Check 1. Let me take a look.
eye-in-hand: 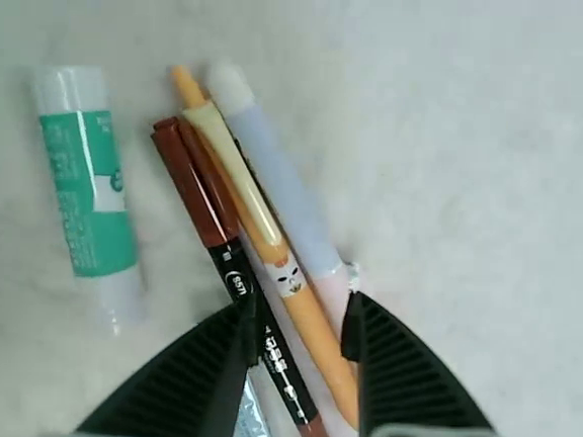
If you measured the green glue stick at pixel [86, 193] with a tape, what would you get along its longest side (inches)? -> 3.3 in
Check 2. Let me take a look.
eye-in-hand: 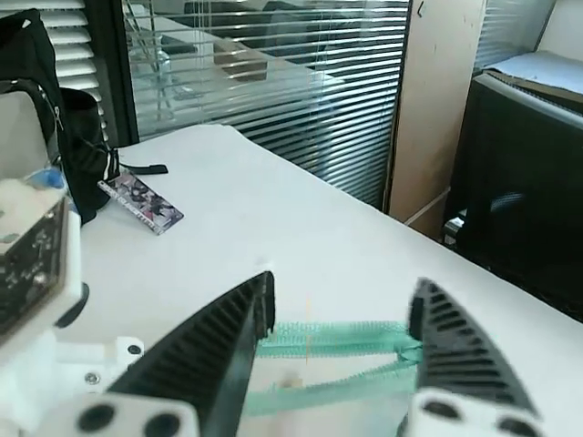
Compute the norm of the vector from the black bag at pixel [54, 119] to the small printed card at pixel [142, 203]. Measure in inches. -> 5.4 in
